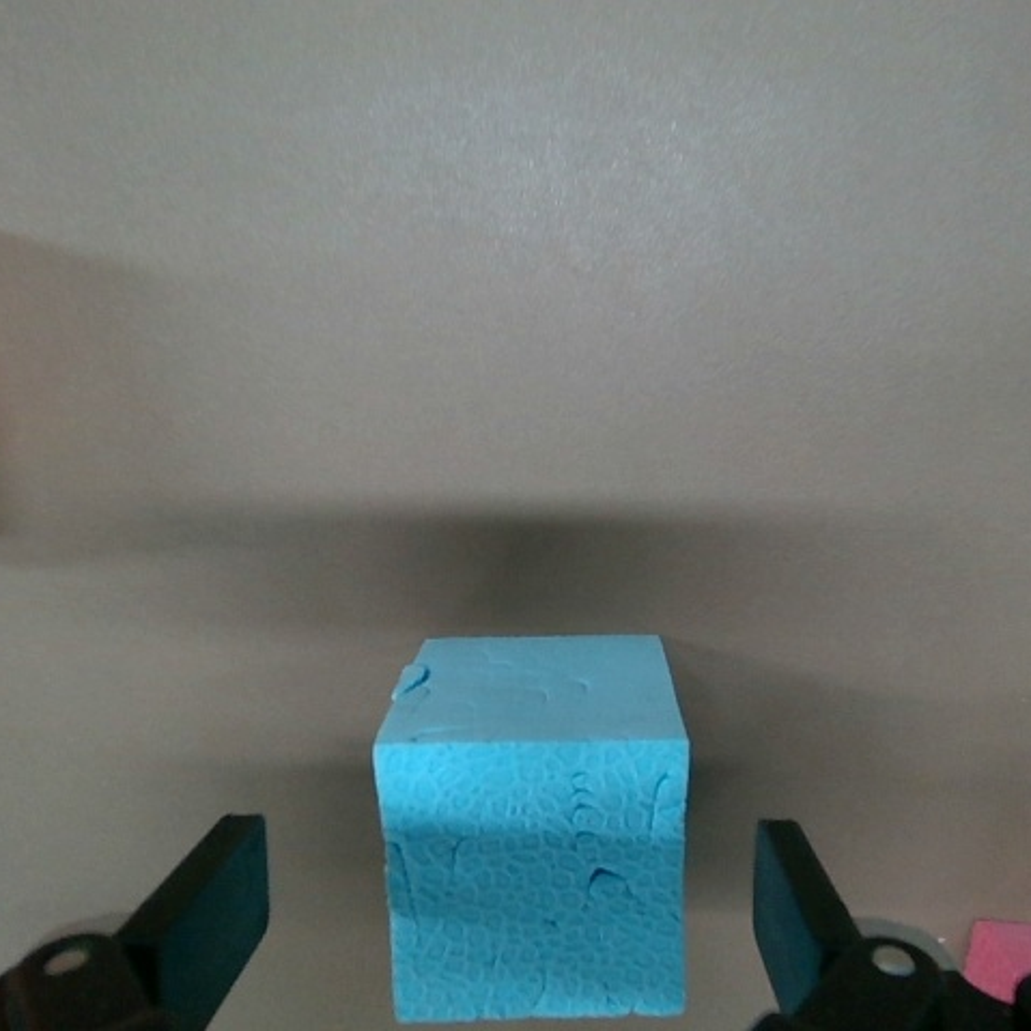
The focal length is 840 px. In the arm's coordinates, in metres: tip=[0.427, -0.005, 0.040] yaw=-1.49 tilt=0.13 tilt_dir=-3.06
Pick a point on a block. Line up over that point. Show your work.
Block: at (528, 752)
Going straight down, the gripper lands at: (514, 839)
Gap right in the image ≈ 0.004 m
Gap up in the image ≈ 0.024 m
Image right, in the arm's axes = (cos(yaw), sin(yaw)) = (cos(-1.49), sin(-1.49)) = (0.081, -0.997)
Image up, in the arm's axes = (-sin(yaw), cos(yaw)) = (0.997, 0.081)
Move = gap right × image right + gap up × image up = 0.004 × (0.081, -0.997) + 0.024 × (0.997, 0.081) = (0.024, -0.002) m
Target = tip + move = (0.427, -0.005) + (0.024, -0.002) = (0.451, -0.007) m
Length of the move = √(0.024² + (-0.002)²) = 0.024 m
Already lined up (within 0.02 m)? 0.024 ≥ 0.02, so no
